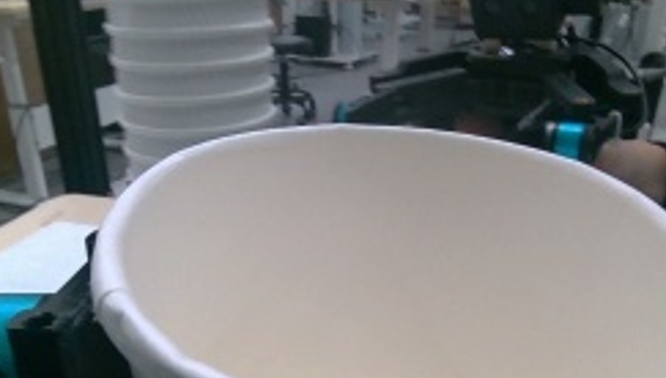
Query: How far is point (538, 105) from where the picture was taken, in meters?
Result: Around 0.276 meters
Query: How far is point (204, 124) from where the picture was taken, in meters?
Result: Around 0.283 meters
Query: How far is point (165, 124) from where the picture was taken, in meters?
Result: Around 0.283 meters
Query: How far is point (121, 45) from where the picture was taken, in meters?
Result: Around 0.279 meters
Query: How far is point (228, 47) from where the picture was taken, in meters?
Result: Around 0.280 meters
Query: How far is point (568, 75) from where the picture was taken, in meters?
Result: Around 0.280 meters
